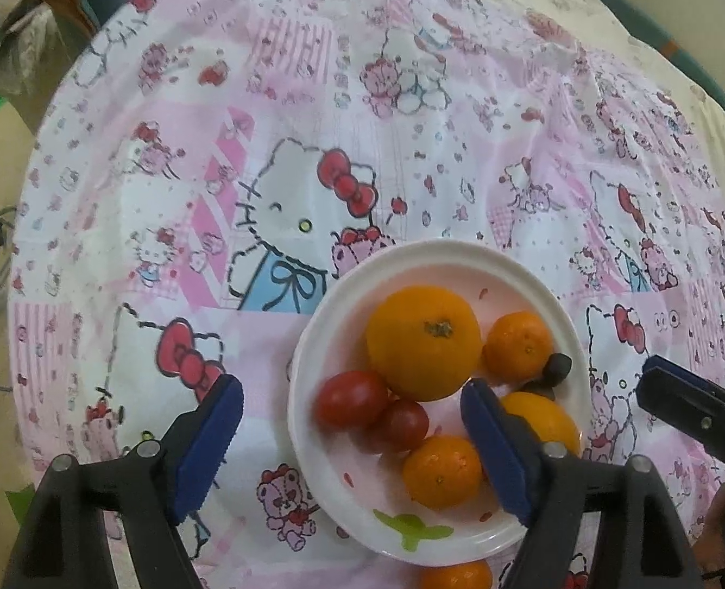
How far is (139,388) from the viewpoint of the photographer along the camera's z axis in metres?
0.137

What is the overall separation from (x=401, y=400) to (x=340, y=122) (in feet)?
0.701

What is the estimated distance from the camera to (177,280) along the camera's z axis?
0.547ft

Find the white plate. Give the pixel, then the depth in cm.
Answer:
(512,283), 21.4 cm

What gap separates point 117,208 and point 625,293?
40.2 centimetres

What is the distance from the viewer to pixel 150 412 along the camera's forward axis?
135 mm

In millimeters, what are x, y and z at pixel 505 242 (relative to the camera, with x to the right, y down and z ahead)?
(109, -39, 236)

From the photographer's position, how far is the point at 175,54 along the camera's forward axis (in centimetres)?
21.2

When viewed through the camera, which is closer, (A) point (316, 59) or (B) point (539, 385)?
(B) point (539, 385)

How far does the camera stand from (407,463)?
0.526ft

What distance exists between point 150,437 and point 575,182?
39.9 cm

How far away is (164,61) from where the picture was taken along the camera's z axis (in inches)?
8.20

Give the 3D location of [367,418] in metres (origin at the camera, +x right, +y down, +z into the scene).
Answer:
(0.003, 0.062, 0.159)

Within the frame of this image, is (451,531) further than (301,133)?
No

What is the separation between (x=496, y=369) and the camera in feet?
0.642

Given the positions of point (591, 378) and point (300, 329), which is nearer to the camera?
point (300, 329)

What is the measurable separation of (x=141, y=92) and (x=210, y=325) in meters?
0.219

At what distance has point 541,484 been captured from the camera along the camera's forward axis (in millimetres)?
62
